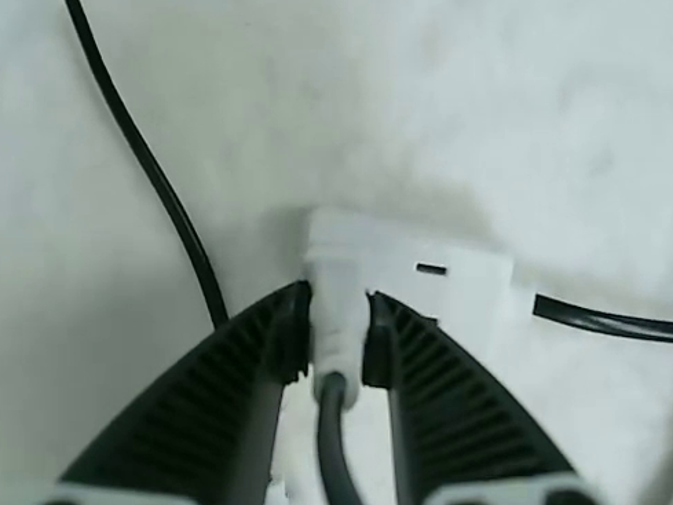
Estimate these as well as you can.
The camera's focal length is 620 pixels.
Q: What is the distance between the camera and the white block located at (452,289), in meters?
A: ~0.152 meters
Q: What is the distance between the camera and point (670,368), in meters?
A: ~0.160 meters
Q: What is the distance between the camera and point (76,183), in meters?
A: ~0.168 meters
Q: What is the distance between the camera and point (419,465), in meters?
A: ~0.087 meters
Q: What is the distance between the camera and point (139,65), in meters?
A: ~0.164 meters
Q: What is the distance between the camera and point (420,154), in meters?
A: ~0.159 meters
